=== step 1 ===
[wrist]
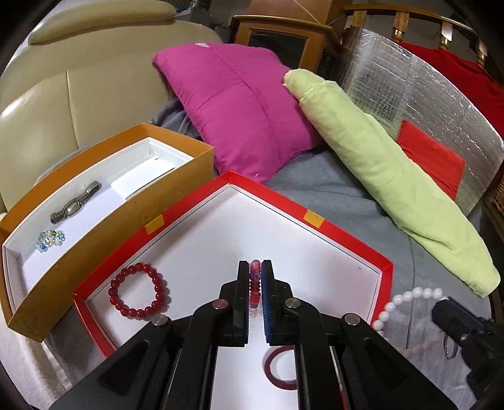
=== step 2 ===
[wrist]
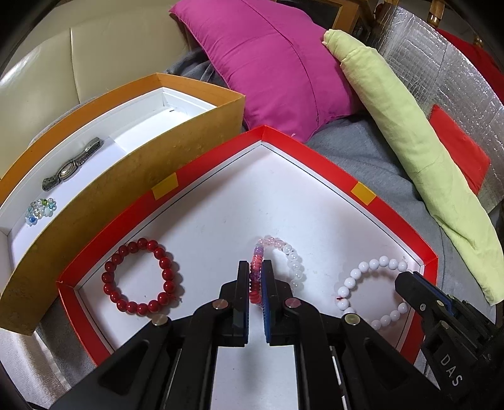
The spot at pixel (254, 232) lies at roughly 16 centimeters from the camera.
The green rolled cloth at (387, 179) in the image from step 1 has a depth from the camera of 31 centimeters.
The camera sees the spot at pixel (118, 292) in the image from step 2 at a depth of 12 centimeters.
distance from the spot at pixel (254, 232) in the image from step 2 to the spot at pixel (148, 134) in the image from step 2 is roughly 19 centimeters
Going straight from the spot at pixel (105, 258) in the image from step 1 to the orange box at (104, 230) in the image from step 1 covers 3 centimeters.
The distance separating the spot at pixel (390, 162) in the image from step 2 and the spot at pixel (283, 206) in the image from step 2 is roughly 30 centimeters.
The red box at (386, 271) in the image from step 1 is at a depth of 20 centimeters.
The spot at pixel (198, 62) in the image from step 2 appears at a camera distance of 29 centimeters.
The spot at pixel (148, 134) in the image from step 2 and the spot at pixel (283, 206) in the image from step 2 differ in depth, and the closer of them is the spot at pixel (283, 206) in the image from step 2.
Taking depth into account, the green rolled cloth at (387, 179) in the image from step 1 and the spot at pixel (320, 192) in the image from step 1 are 15 centimeters apart.
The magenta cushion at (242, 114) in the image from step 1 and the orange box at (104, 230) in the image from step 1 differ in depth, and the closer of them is the orange box.
